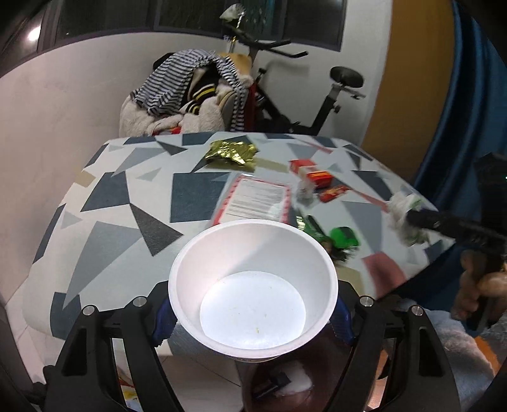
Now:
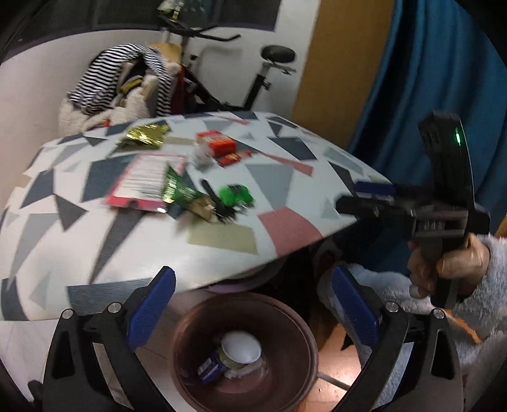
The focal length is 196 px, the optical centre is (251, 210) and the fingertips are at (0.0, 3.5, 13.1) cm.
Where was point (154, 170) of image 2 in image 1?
[260, 199]
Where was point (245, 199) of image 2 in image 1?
[354, 243]
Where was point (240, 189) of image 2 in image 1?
[350, 232]
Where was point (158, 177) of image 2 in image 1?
[267, 208]
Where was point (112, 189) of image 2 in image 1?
[216, 215]
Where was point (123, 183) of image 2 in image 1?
[229, 209]
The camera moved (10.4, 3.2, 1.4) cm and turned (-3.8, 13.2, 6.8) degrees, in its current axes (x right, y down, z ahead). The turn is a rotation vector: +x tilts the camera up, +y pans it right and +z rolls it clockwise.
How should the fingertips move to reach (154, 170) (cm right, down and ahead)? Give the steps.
Match in image 1: (260, 199)
Lens distortion: too large to triangulate
Depth by eye ≈ 30.1 cm
Right of the camera ≈ -16.7 cm
Down from the camera ≈ -6.9 cm
Offset = (right, down, depth) − fingertips = (-16.7, -6.9, 30.1) − (0.0, 3.5, 13.1) = (-16.7, -10.4, 17.0) cm
Between the fingers? no
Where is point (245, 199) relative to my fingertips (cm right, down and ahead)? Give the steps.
Match in image 1: (354, 243)
Lens distortion: too large to triangulate
Depth by eye ≈ 27.7 cm
Right of the camera = (x − centre x) × depth ÷ focal length = (245 − 251) × 27.7 ÷ 196 = -0.8 cm
Down from the camera = (y − centre y) × depth ÷ focal length = (199 − 210) × 27.7 ÷ 196 = -1.6 cm
Offset = (right, down, depth) − fingertips = (-0.8, -1.6, 27.7) − (0.0, 3.5, 13.1) = (-0.8, -5.1, 14.6) cm
Between the fingers? no
